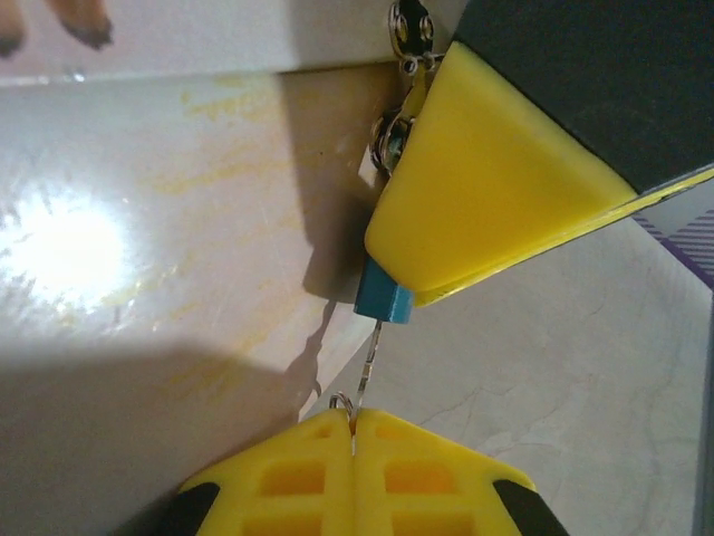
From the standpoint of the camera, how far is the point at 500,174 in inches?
2.44

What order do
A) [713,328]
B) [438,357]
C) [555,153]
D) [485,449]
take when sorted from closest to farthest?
[555,153], [485,449], [438,357], [713,328]

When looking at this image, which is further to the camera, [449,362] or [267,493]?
[449,362]

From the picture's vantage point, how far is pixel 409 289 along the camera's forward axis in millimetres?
77

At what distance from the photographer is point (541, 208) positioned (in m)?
0.061

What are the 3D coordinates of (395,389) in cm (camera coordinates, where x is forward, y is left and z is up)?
(24.4, -2.5, -6.6)

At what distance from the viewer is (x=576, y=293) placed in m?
0.380

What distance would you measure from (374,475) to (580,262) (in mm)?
412

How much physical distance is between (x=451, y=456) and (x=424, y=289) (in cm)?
2.8

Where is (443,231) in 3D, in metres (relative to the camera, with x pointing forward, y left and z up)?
(0.068, -0.014, 0.006)

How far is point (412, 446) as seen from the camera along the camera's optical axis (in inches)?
2.92

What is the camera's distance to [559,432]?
27.8 centimetres

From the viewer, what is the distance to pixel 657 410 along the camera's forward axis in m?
0.335

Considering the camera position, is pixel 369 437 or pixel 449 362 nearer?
pixel 369 437

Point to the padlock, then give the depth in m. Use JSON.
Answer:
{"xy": [385, 299], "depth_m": 0.078}

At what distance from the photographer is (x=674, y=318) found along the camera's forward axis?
0.432m

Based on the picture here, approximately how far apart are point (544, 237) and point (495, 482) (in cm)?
3.6

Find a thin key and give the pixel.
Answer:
[373, 348]
